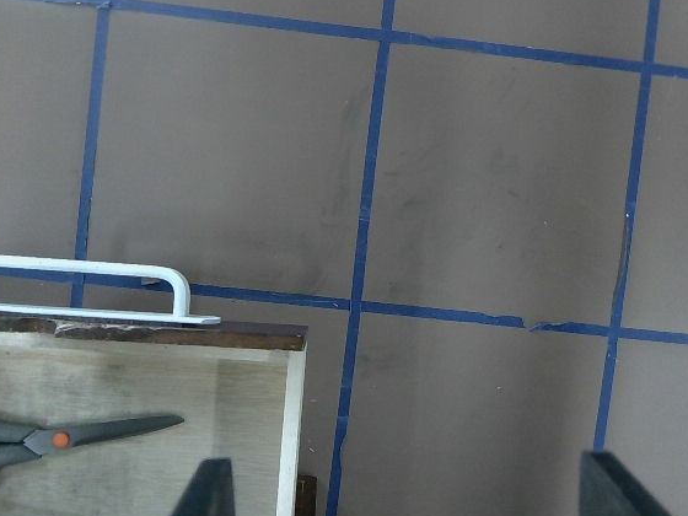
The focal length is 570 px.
1. What depth would a depth sensor at the camera report for the surface at (628, 14), in cm? Answer in a sentence.
Its depth is about 49.7 cm.
2. Going by depth from the camera, is the surface at (477, 146) the nearer one relative to the surface at (74, 429)?
no
3. closest to cam between the surface at (92, 463) and the surface at (161, 182)? Tell me briefly.
Should be the surface at (92, 463).
4. Range to the surface at (308, 409), in cm? Tell me briefly.
About 51.3 cm from the camera.
5. What depth would a depth sensor at the camera report for the surface at (474, 165), in cm? Tell me briefly.
Close to 50.3 cm.
